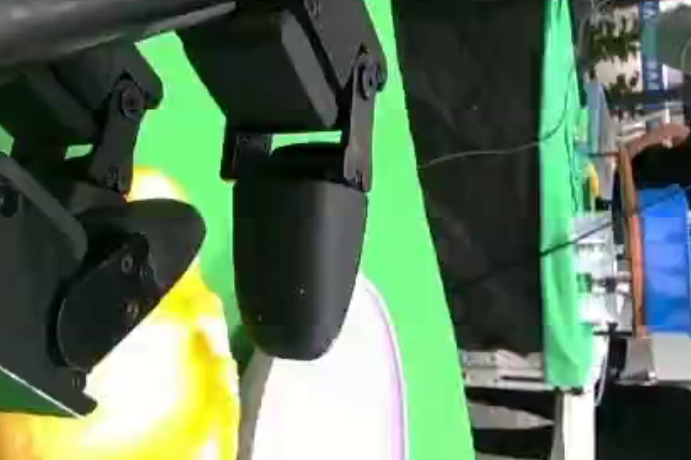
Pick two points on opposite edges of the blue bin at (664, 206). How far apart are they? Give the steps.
Physical size ≈ 24.7 cm
Opposite edges: (664, 188), (670, 333)
Size in pixels = √((670 − 664)² + (333 − 188)²) = 145 px
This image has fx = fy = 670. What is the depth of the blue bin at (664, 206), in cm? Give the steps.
Distance from the camera = focal length × physical size ÷ size in pixels = 670 × 24.7 ÷ 145 = 114.1 cm
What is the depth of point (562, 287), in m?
1.05
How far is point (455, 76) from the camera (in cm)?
97.8
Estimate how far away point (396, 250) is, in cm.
50.5
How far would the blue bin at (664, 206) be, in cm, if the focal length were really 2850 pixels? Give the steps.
Distance from the camera = focal length × physical size ÷ size in pixels = 2850 × 24.7 ÷ 145 = 485.5 cm
